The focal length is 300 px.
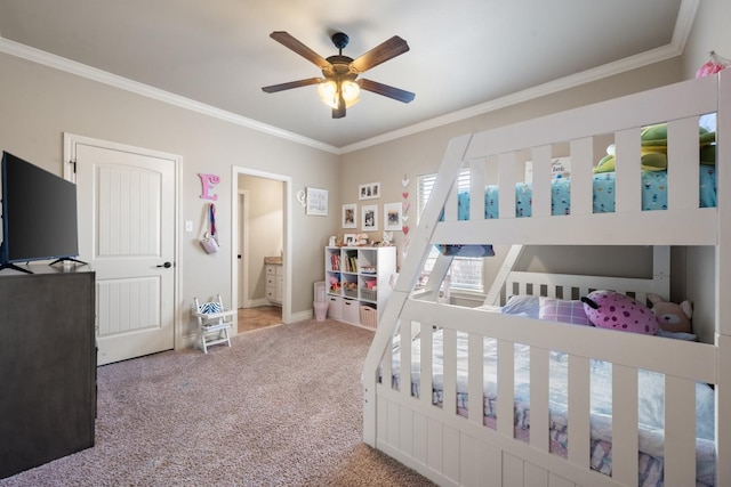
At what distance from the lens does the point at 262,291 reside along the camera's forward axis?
16.9 feet

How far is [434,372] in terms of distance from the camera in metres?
1.40

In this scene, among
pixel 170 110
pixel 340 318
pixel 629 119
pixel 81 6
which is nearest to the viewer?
pixel 629 119

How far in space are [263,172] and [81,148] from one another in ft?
5.30

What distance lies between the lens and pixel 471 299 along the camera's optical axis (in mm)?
3223

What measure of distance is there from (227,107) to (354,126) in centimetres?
142

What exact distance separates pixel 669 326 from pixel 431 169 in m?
2.46

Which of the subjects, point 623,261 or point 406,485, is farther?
point 623,261

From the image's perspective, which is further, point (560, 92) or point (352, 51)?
point (560, 92)

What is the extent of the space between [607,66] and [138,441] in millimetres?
4117

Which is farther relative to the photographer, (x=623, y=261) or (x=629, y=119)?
(x=623, y=261)

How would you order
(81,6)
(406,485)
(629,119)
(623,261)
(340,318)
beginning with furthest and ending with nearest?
(340,318) → (623,261) → (81,6) → (406,485) → (629,119)

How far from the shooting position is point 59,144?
2.36 meters

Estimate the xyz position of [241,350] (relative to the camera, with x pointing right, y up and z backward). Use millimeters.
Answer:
(-1229, -1065, -2953)

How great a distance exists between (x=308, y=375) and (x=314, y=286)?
6.24 ft

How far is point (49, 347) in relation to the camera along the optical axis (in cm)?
139

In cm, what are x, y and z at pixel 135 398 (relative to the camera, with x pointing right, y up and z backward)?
(-158, -107, -204)

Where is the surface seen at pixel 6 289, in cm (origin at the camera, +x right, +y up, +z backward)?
(-152, -19, -126)

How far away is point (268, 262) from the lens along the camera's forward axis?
200 inches

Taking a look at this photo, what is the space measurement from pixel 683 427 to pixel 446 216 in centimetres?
95

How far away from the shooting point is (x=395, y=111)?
3.25 metres

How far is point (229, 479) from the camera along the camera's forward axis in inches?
53.1

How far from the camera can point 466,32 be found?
6.60ft
